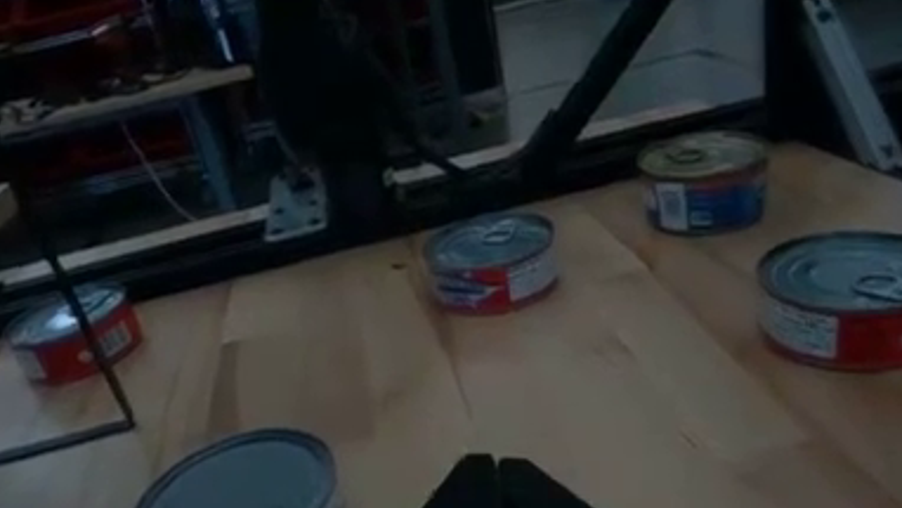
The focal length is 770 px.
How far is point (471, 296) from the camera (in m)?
0.462
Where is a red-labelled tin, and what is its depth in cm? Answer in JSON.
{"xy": [855, 287], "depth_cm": 35.0}
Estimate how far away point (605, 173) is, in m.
0.621
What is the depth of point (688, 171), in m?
0.493
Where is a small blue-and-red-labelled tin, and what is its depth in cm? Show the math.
Position in the image: (704, 168)
Edge pixels: (647, 191), (764, 175)
Size in the image = √((764 - 647)² + (191 - 175)²) = 118 px
True size ≈ 7.3 cm
Depth = focal length × true size / size in the image = 770 × 7.3 / 118 = 47.6 cm
